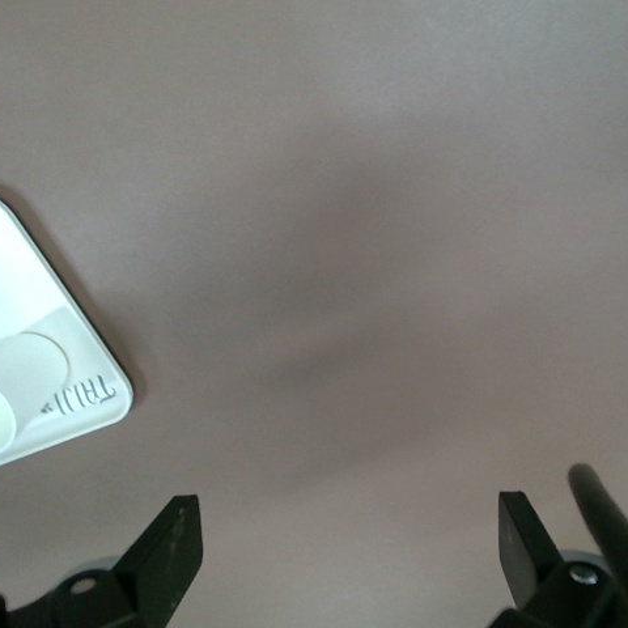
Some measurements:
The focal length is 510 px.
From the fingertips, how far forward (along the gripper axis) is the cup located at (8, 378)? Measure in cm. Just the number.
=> 21.0
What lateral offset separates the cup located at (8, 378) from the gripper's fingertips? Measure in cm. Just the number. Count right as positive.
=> -26.4
